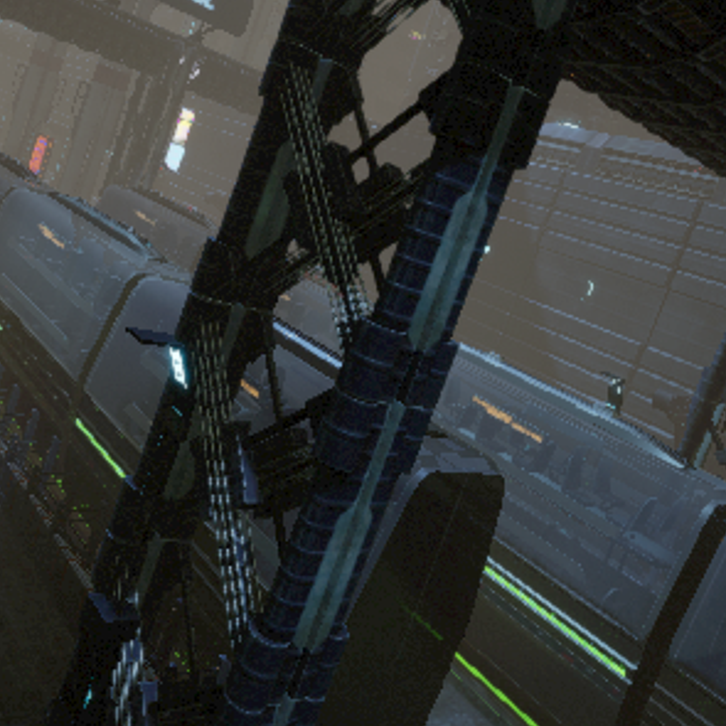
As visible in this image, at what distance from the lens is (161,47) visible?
112 feet

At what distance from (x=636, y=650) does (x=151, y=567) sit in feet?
30.3

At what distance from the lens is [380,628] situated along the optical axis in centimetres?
1129

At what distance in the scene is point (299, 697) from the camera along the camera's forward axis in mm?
8087

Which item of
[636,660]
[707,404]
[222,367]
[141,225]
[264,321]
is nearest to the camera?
[222,367]

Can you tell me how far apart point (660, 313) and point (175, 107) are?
23.3 meters

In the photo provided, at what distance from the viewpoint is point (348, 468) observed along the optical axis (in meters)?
7.19

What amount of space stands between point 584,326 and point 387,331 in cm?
3004

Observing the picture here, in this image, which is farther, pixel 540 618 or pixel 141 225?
pixel 141 225

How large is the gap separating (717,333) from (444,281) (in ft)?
91.6

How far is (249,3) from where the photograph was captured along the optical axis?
111 ft

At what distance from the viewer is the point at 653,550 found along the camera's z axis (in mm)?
16997

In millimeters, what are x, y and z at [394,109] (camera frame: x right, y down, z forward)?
(2783, -24054, 72552)

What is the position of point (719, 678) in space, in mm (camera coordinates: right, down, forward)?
(6295, 5520, 17127)

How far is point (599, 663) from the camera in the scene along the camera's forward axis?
15.7 m

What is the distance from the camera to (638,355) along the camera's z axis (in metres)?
34.1

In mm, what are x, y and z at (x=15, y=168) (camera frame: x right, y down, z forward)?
(-10939, -6089, 22744)

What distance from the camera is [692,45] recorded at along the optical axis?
850 cm

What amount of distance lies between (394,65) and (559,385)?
44631 millimetres

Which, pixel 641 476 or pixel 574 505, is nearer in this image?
pixel 574 505

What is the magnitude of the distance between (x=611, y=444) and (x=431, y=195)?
29722 mm

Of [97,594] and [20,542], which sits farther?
[20,542]

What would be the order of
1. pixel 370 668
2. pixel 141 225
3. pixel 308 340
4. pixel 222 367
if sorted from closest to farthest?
pixel 222 367
pixel 370 668
pixel 308 340
pixel 141 225
